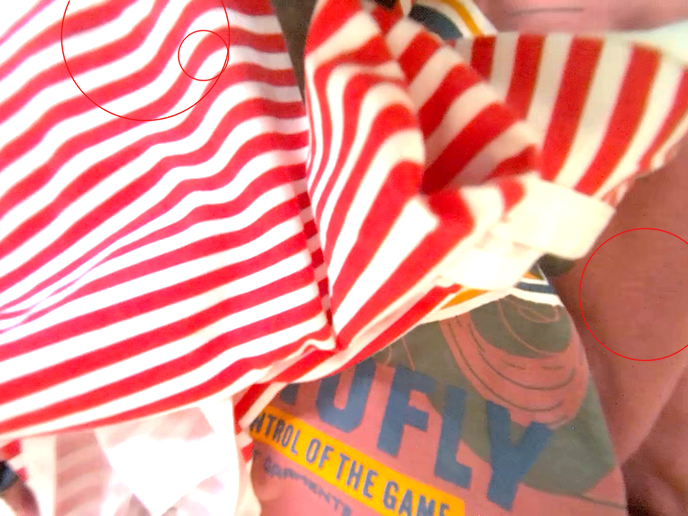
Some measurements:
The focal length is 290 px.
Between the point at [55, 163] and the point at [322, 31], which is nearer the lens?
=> The point at [322, 31].
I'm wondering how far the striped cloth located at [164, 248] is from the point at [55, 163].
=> About 0.053 m.
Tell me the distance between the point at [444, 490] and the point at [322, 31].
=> About 0.130 m.
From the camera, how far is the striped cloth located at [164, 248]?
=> About 0.087 m.
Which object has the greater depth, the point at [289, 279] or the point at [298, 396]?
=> The point at [298, 396].
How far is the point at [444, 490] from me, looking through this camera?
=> About 0.097 m.
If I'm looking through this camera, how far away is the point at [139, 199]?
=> About 0.096 m.
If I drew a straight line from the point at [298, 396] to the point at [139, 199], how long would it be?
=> About 0.089 m.
